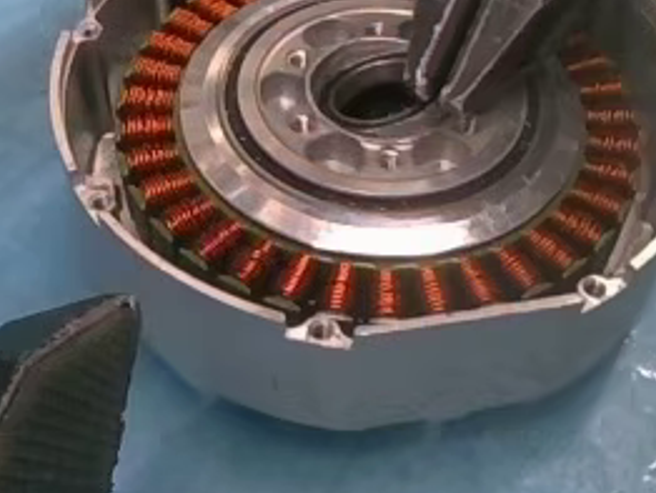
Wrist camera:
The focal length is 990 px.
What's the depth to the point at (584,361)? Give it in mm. roughly 137 mm
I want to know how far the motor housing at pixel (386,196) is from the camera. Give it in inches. roughly 5.3 in
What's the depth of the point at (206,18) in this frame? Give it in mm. roughly 161 mm
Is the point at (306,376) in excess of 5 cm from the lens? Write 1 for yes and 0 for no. 1
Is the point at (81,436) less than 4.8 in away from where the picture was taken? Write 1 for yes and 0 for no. 1
